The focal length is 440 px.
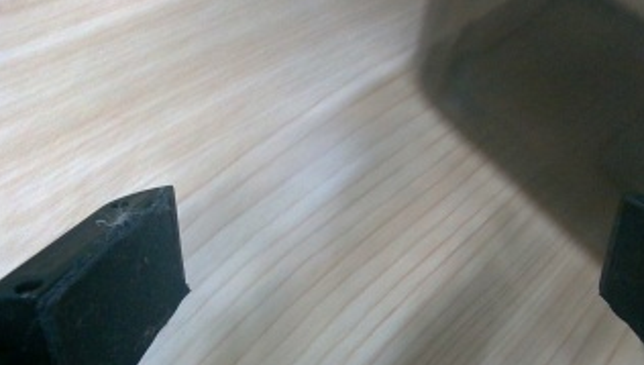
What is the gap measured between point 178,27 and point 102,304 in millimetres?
130

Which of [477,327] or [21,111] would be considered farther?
[21,111]

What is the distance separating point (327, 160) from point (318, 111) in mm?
20

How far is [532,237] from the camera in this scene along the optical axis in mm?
139

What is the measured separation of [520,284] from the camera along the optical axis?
13.1 centimetres

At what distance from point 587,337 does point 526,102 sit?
0.288 feet

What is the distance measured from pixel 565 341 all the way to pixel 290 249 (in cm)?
8.5

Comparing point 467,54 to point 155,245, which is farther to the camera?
point 467,54

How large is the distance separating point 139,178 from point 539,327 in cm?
12.7

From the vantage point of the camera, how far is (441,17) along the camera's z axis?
18.7cm

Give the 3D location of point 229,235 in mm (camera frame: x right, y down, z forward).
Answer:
(-27, 16, 132)

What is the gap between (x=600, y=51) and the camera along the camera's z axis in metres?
0.18

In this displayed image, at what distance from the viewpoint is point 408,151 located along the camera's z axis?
0.15 meters

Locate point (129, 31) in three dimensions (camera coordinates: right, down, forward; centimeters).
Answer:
(-7.0, -5.5, 16.7)

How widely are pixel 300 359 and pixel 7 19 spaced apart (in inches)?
6.18

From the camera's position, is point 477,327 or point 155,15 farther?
point 155,15

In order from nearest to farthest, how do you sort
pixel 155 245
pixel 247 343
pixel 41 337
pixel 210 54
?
pixel 41 337 → pixel 155 245 → pixel 247 343 → pixel 210 54

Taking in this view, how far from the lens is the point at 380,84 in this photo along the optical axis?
6.50 inches

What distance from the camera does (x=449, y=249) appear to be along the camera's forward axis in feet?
0.44

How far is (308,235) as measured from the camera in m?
0.13

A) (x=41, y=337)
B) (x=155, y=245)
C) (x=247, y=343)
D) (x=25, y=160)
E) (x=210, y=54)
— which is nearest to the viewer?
(x=41, y=337)

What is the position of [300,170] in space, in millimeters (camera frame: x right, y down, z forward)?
(-7, -4, 144)

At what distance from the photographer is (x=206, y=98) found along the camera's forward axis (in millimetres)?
155
